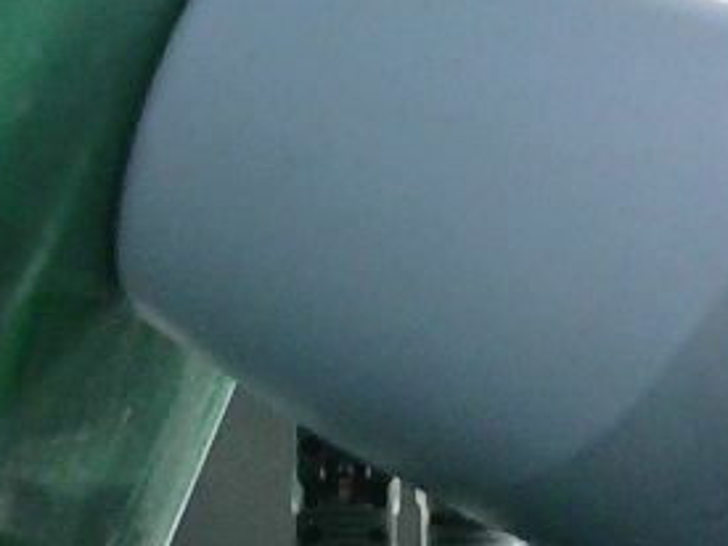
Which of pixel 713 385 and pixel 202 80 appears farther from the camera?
pixel 202 80

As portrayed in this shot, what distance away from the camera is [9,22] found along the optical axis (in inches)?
3.95

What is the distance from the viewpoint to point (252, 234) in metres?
0.128

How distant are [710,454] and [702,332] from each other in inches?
0.42

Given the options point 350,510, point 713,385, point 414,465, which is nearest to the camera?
point 713,385

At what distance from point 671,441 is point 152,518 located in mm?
158

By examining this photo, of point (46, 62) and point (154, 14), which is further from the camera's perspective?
point (154, 14)

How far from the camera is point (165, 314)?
0.484 feet

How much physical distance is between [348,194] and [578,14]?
0.089 feet

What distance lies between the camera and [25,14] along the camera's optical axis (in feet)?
0.337

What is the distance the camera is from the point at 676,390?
0.344 ft

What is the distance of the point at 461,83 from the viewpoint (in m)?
0.112

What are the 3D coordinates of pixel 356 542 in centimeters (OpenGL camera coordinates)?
(-0.1, -4.4, -19.8)

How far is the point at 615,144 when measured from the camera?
0.107m

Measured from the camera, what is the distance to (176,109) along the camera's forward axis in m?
0.134

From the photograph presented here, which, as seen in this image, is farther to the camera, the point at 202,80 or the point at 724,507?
the point at 202,80

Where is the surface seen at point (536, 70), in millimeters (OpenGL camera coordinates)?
(15, 18, -111)

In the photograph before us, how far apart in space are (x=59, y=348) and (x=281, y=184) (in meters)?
0.044

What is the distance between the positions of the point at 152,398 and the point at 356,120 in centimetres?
10.8

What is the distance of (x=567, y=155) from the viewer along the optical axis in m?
0.108

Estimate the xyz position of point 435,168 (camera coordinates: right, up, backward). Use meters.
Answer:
(0.006, 0.009, -0.111)

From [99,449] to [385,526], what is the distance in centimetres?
4.9

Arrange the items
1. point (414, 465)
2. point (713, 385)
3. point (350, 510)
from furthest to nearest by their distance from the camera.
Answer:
point (350, 510) → point (414, 465) → point (713, 385)
